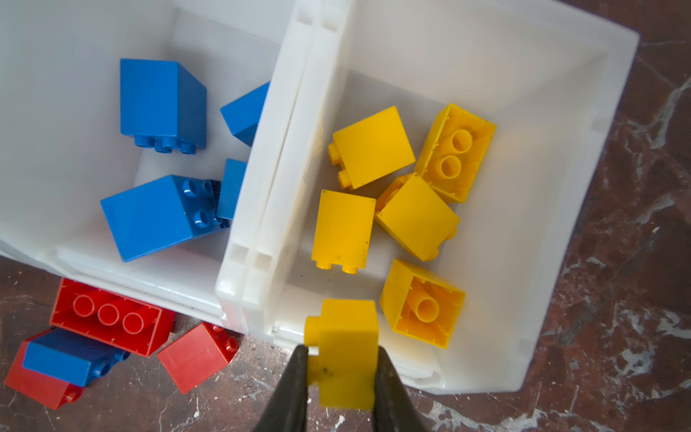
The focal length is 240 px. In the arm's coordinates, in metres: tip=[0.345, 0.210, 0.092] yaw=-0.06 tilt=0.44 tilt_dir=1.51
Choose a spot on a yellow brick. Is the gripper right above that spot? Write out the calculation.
Yellow brick: at (347, 333)
Spot straight below the gripper: (334, 356)
Offset right in the image: about 0.004 m
Offset up in the image: about 0.015 m
Image right, in the arm's axes = (cos(yaw), sin(yaw)) = (cos(-0.06), sin(-0.06)) = (0.998, -0.060)
Image up, in the arm's axes = (-sin(yaw), cos(yaw)) = (0.060, 0.998)
Move = offset right * image right + offset up * image up = 0.004 * (0.998, -0.060) + 0.015 * (0.060, 0.998) = (0.005, 0.015) m
Goal = tip + move = (0.345, 0.210) + (0.005, 0.015) = (0.350, 0.225) m
Distance to move = sqrt(0.005^2 + 0.015^2) = 0.016 m
Lined up (within 0.02 m)? 0.016 < 0.02, so yes
